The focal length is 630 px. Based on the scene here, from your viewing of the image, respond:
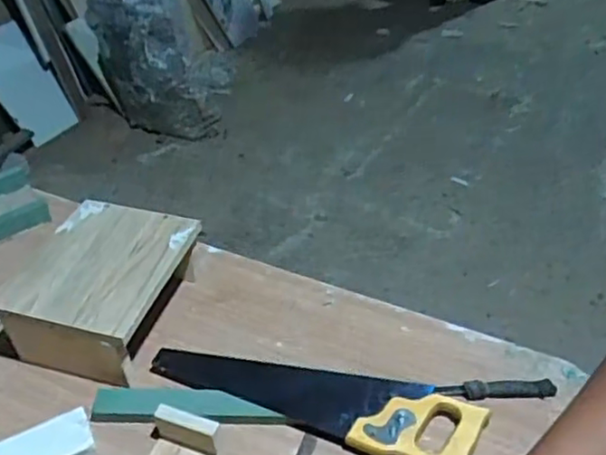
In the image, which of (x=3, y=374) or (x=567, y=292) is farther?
(x=567, y=292)

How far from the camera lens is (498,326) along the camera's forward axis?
1.846 m

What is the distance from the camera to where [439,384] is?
81.5 cm

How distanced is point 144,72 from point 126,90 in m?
0.102

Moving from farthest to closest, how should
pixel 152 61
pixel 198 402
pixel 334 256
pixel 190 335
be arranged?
1. pixel 152 61
2. pixel 334 256
3. pixel 190 335
4. pixel 198 402

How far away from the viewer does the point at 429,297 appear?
6.370ft

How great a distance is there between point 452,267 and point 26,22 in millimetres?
1844

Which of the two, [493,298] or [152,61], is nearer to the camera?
[493,298]

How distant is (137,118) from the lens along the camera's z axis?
2.554 metres

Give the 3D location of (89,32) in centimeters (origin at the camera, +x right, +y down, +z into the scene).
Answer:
(-89.1, -81.8, 258.9)

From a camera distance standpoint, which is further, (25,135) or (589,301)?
(25,135)

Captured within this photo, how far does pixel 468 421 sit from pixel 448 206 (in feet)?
5.321

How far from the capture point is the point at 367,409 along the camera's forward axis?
2.478 ft

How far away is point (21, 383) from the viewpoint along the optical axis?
82.4 cm

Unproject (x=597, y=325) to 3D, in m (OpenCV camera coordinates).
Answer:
(0.841, 0.278, 1.794)

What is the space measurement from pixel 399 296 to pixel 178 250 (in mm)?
1214

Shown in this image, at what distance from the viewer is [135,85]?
248.0cm

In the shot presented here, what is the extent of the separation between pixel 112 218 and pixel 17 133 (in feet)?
6.132

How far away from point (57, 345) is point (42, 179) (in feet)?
6.140

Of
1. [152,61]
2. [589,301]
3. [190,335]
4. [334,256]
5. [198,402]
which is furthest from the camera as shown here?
[152,61]

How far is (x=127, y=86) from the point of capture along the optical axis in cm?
247.0

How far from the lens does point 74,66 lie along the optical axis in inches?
103.11

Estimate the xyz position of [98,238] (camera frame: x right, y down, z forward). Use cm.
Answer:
(-28.4, 1.4, 87.6)
